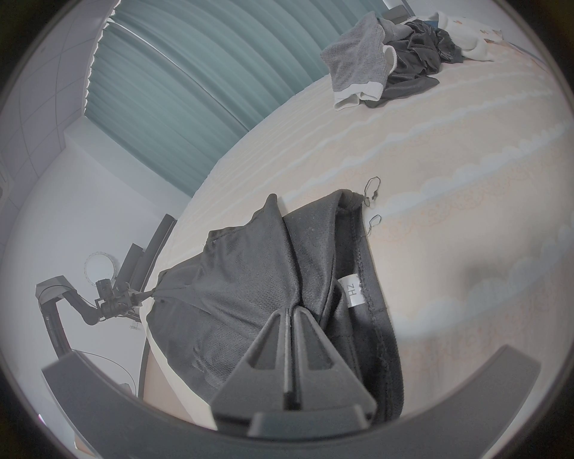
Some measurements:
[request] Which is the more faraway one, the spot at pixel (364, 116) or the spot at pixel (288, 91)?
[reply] Of the spot at pixel (364, 116) and the spot at pixel (288, 91), the more distant from the viewpoint is the spot at pixel (288, 91).
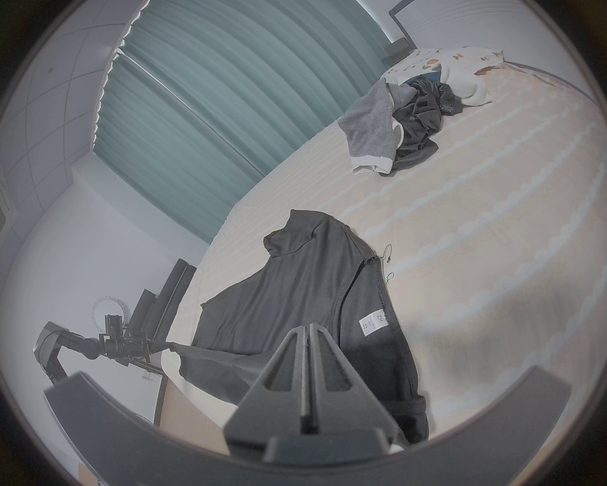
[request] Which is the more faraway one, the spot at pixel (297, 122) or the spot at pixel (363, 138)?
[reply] Of the spot at pixel (297, 122) and the spot at pixel (363, 138), the more distant from the viewpoint is the spot at pixel (297, 122).
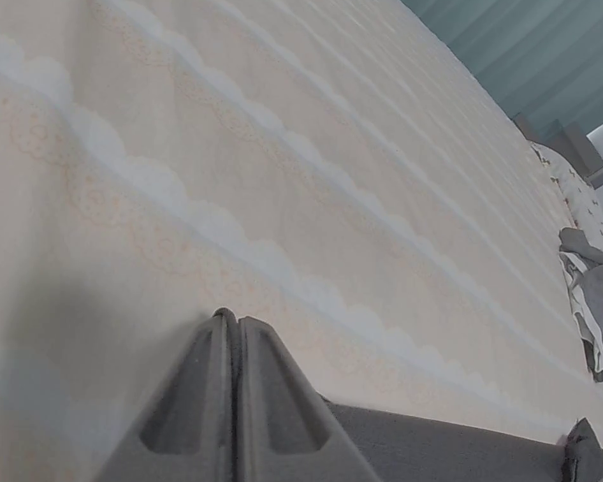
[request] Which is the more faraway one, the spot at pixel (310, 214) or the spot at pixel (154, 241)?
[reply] Of the spot at pixel (310, 214) and the spot at pixel (154, 241), the more distant from the viewpoint is the spot at pixel (310, 214).
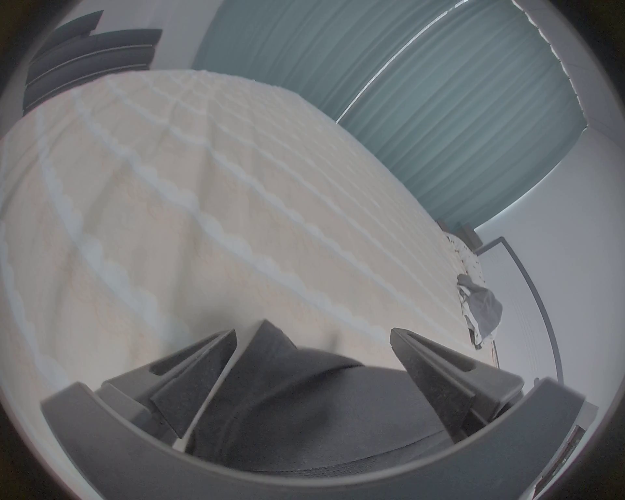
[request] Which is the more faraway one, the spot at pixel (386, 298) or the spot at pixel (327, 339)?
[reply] Of the spot at pixel (386, 298) and the spot at pixel (327, 339), the more distant from the viewpoint is the spot at pixel (386, 298).
